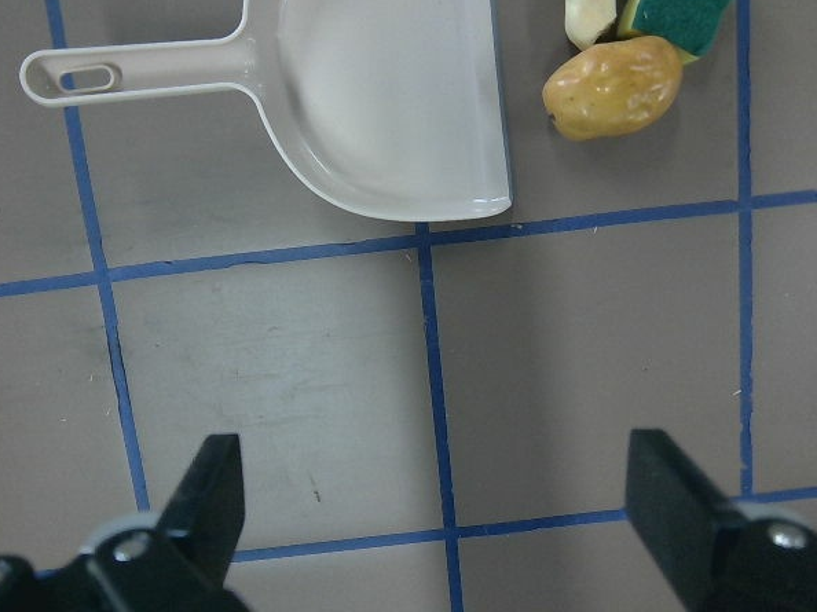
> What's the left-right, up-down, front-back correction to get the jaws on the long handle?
left by 16 cm, up by 11 cm, forward by 24 cm
